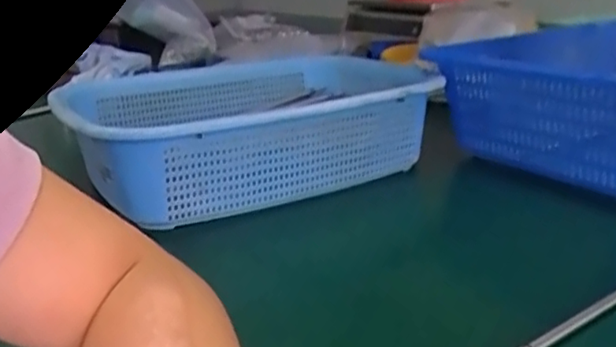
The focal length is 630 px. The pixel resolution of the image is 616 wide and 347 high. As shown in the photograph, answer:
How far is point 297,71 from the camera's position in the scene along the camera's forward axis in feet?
2.26

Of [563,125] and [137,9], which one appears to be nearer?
[563,125]

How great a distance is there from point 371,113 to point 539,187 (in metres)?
0.16

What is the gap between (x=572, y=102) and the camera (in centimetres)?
46.3

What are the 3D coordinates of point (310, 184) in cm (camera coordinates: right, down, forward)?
(0.2, 1.0, 53.0)

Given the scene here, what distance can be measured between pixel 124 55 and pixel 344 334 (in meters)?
0.62

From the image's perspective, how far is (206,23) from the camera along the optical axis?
3.640 feet

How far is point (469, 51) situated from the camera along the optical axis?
20.84 inches

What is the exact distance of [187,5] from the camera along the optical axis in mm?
1092

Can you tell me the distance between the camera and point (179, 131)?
43.6 cm

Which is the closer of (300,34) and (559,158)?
(559,158)

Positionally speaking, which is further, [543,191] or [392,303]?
[392,303]

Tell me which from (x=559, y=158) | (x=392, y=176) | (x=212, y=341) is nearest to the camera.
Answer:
(x=212, y=341)

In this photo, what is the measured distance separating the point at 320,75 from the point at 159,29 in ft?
1.80

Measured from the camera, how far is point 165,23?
1123 millimetres

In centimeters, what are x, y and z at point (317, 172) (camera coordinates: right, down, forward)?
(0.8, -0.1, 52.2)

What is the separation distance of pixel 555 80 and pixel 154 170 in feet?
0.99

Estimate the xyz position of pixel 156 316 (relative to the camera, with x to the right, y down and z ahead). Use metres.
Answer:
(-0.062, 0.059, 0.257)

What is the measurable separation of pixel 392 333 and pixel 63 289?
42.7cm

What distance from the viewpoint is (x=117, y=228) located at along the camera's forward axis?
0.30 m

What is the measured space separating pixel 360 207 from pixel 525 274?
0.16 m

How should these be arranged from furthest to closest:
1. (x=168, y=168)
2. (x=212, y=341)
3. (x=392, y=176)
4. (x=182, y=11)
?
(x=182, y=11) > (x=392, y=176) > (x=168, y=168) > (x=212, y=341)

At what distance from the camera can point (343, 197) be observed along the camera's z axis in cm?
59.7
